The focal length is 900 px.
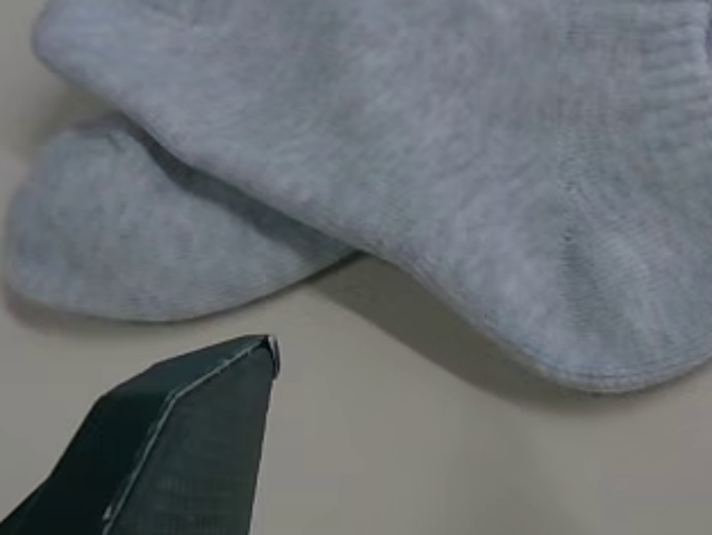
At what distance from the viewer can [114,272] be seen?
20.8 centimetres

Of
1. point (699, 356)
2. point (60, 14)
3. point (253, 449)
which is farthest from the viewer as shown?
point (60, 14)

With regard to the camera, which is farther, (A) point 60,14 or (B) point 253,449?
(A) point 60,14

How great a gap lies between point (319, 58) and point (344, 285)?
0.061m

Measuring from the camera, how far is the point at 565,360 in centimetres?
16.9

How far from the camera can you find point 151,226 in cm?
20.9

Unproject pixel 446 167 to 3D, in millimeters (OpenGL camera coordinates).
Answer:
(20, 22, -199)

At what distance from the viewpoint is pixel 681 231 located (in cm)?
18.0

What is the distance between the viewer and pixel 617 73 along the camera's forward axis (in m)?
0.209

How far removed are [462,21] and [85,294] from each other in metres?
0.115

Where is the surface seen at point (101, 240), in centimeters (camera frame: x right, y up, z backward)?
(-5.6, 0.6, -20.9)

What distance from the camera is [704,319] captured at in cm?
16.8

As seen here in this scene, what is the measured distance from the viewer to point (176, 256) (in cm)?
20.6

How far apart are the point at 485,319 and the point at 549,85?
0.070m

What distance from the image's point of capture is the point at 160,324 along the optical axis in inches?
8.18

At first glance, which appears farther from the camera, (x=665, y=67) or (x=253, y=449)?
(x=665, y=67)

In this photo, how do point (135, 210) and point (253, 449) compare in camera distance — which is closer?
point (253, 449)

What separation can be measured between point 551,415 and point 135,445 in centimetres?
11.7

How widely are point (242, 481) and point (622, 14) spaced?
0.584 feet

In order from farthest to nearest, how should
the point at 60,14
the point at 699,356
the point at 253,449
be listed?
the point at 60,14 > the point at 699,356 > the point at 253,449

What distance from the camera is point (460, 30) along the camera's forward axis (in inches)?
9.12

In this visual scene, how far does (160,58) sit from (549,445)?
13.8cm

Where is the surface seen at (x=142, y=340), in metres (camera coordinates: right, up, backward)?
(-0.047, -0.016, -0.206)
